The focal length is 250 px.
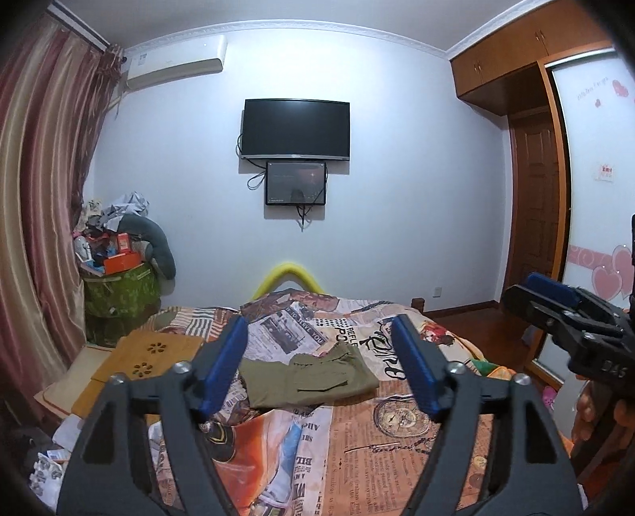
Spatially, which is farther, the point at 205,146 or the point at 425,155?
the point at 425,155

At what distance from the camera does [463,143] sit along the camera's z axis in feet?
5.62

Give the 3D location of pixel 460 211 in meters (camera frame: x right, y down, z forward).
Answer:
(1.227, -0.394, 1.836)

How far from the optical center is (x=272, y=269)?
1.71m

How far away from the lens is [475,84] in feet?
4.36

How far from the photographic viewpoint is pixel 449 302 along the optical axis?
202.0 cm

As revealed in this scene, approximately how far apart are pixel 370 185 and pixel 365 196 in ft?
0.29

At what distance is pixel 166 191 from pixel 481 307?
300.1 cm

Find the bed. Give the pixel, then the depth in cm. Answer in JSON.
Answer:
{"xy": [399, 445], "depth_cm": 33.1}

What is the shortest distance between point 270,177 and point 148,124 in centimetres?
111.7

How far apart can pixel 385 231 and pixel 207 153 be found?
1.40 metres

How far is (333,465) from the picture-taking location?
1.005ft

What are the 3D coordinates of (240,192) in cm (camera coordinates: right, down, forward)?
(-52.2, -44.4, 156.7)

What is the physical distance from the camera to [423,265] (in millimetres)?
1882

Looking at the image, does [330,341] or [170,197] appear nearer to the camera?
[330,341]

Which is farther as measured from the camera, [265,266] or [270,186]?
[265,266]

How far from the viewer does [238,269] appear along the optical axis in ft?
5.49

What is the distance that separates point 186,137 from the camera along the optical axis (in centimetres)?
141.8
